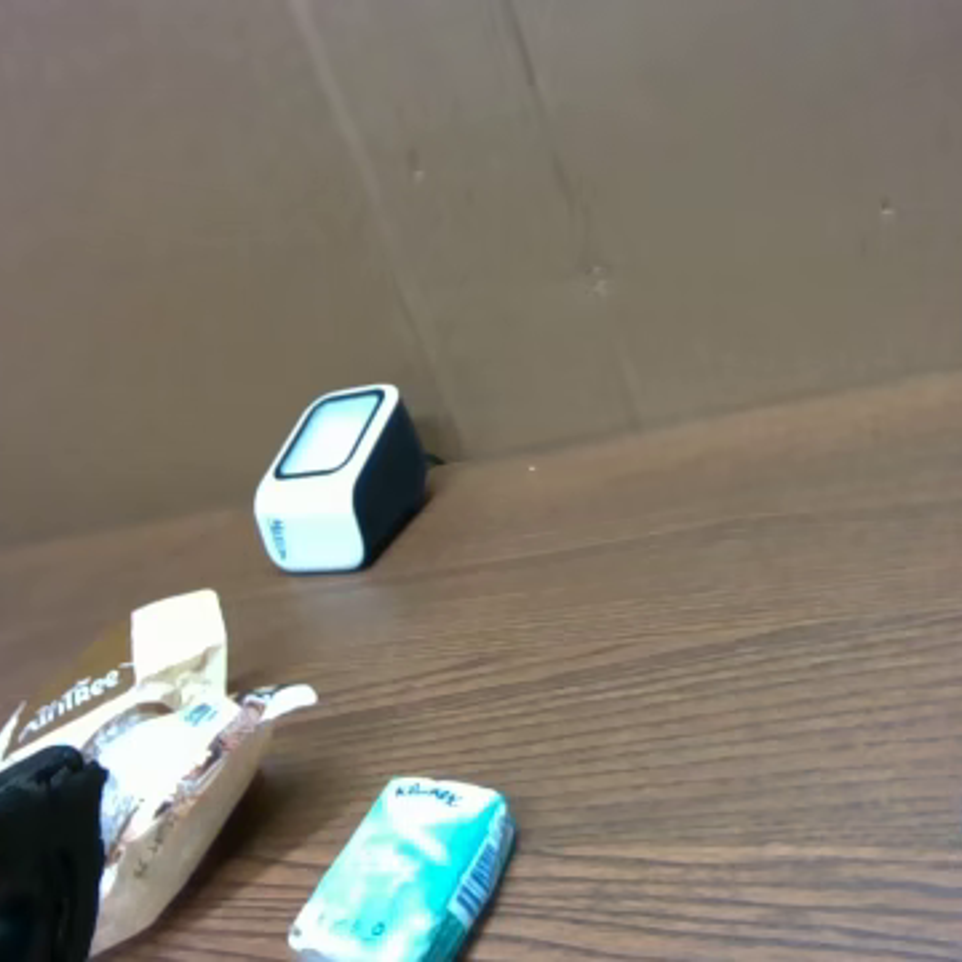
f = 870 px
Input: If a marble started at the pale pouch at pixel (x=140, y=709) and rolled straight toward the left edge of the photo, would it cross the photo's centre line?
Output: no
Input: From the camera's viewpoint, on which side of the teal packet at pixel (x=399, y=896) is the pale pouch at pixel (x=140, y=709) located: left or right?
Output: left
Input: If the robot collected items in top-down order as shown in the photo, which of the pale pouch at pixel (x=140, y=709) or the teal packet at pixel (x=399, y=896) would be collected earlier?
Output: the pale pouch
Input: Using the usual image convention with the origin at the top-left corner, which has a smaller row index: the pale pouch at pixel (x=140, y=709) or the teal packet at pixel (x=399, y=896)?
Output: the pale pouch
